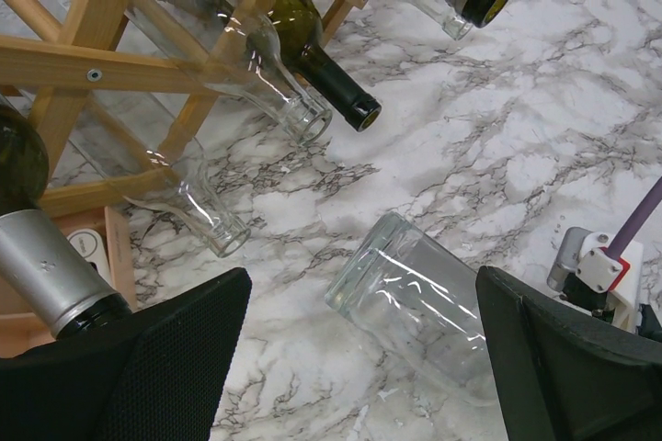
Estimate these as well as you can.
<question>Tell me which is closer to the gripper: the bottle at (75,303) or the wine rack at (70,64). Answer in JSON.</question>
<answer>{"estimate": "bottle"}</answer>
